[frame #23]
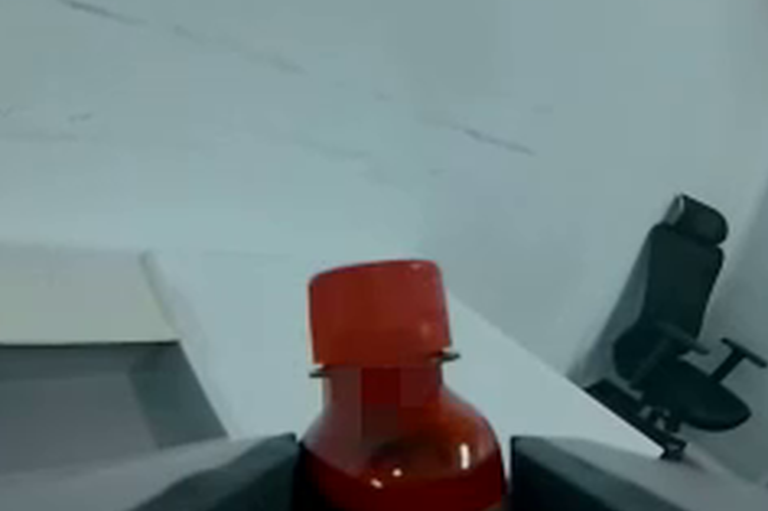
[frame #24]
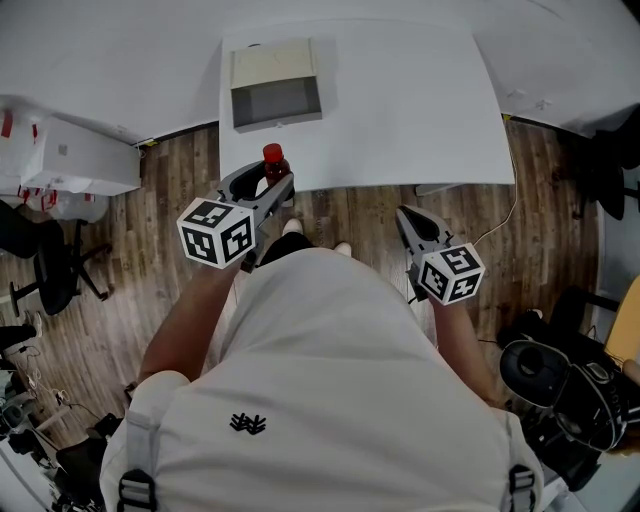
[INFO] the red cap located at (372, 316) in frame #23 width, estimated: 2.6 cm.
